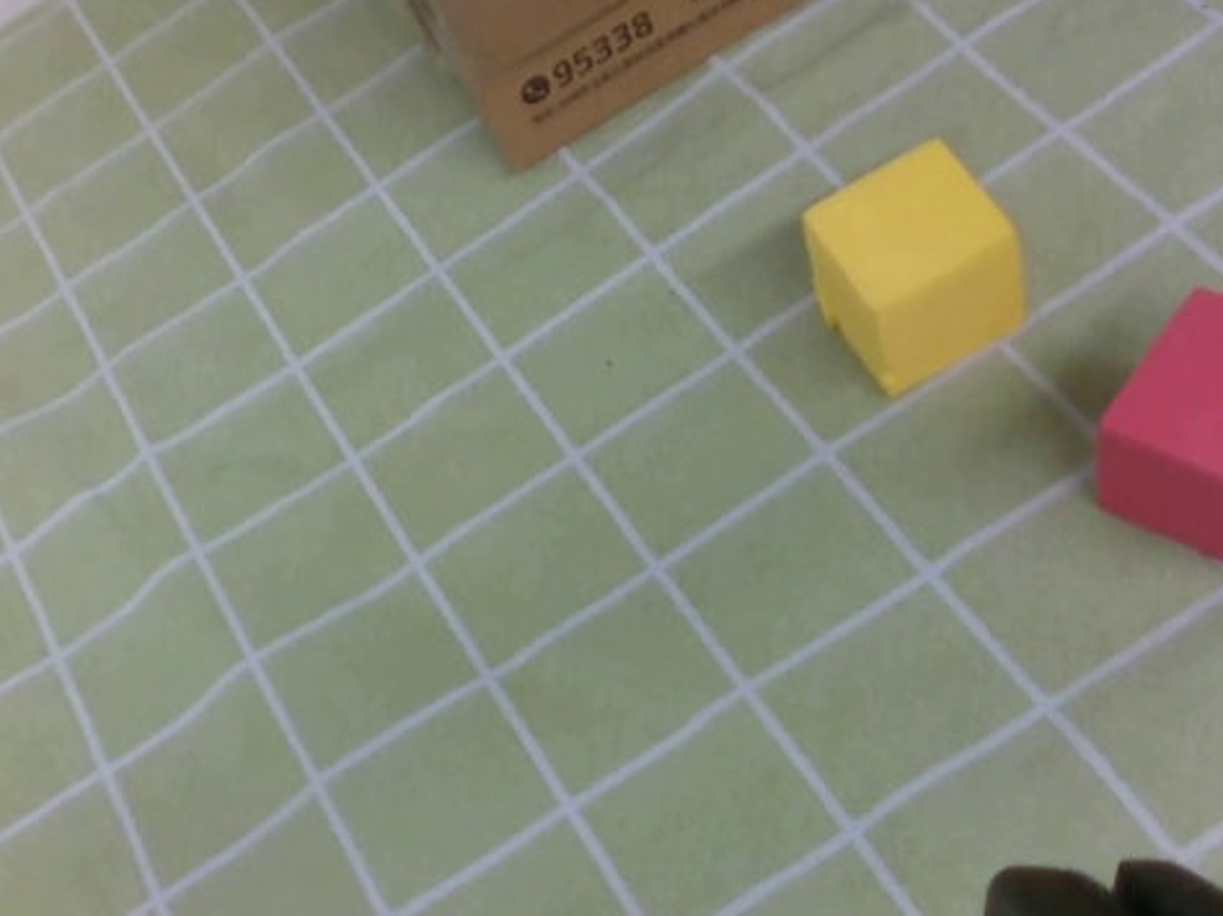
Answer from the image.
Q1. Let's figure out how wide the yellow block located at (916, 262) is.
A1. ~4.9 cm

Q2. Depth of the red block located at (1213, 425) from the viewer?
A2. ~30.4 cm

